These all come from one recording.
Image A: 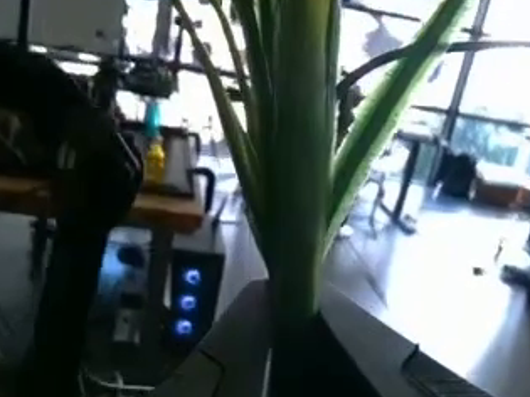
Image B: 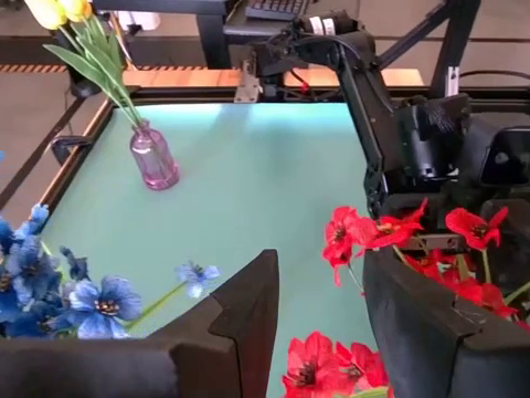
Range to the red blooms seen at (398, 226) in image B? 0.22 m
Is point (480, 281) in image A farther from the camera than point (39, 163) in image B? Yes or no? yes
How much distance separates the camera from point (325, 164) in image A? 0.09 m
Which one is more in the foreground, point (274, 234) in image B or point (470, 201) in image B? point (470, 201) in image B
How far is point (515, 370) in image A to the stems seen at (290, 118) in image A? 3.07 m
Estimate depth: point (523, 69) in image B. 2.45 m
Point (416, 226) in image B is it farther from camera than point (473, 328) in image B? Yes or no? yes
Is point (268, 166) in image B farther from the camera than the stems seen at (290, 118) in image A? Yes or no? yes
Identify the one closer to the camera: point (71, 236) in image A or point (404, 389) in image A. point (404, 389) in image A
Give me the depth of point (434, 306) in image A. 3.26 m
